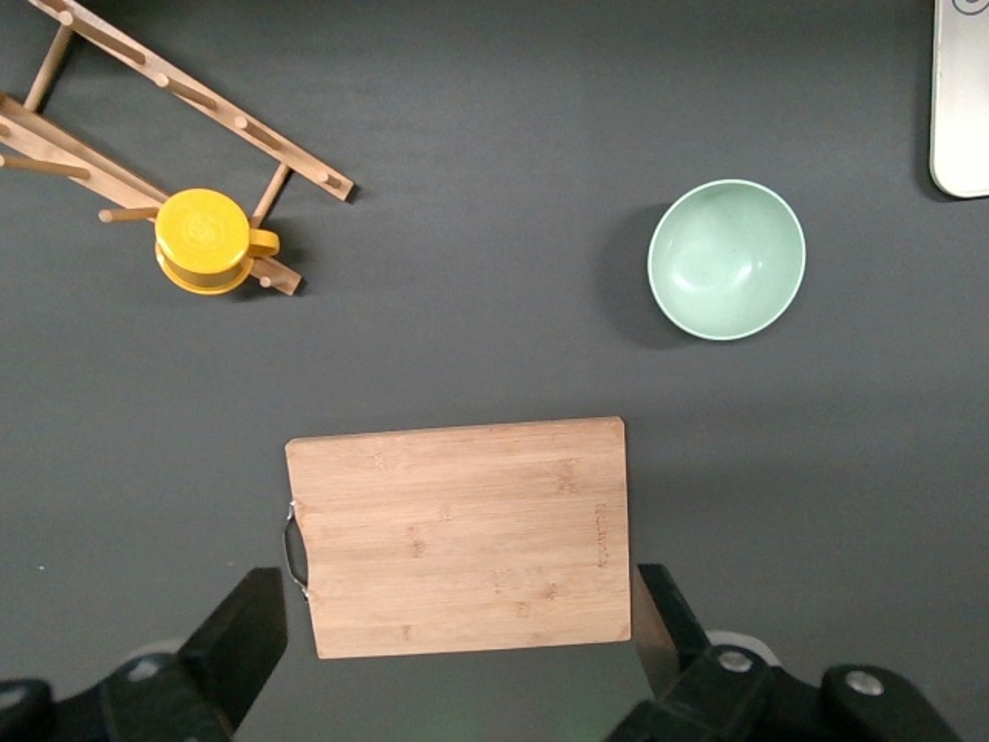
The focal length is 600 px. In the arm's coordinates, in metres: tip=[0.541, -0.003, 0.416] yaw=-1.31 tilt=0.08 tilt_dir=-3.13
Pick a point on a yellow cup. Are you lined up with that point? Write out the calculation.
Yellow cup: at (207, 246)
Spot straight below the gripper: (497, 371)
Error right in the picture: about -0.218 m
Error up in the picture: about 0.117 m
Picture right, in the arm's axes = (cos(yaw), sin(yaw)) = (cos(-1.31), sin(-1.31)) = (0.258, -0.966)
Picture up, in the arm's axes = (-sin(yaw), cos(yaw)) = (0.966, 0.258)
Move = error right * picture right + error up * picture up = -0.218 * (0.258, -0.966) + 0.117 * (0.966, 0.258) = (0.057, 0.241) m
Goal = tip + move = (0.541, -0.003) + (0.057, 0.241) = (0.598, 0.238) m
Distance to move = sqrt(0.057^2 + 0.241^2) = 0.248 m
Lined up (within 0.02 m)? 0.248 >= 0.02, so no
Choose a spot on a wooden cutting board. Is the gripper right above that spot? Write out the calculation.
Wooden cutting board: at (455, 540)
Spot straight below the gripper: (497, 371)
Error right in the picture: about -0.044 m
Error up in the picture: about -0.169 m
Picture right, in the arm's axes = (cos(yaw), sin(yaw)) = (cos(-1.31), sin(-1.31)) = (0.258, -0.966)
Picture up, in the arm's axes = (-sin(yaw), cos(yaw)) = (0.966, 0.258)
Move = error right * picture right + error up * picture up = -0.044 * (0.258, -0.966) + (-0.169) * (0.966, 0.258) = (-0.175, -0.001) m
Goal = tip + move = (0.541, -0.003) + (-0.175, -0.001) = (0.366, -0.004) m
Distance to move = sqrt((-0.175)^2 + (-0.001)^2) = 0.175 m
Lined up (within 0.02 m)? 0.175 >= 0.02, so no
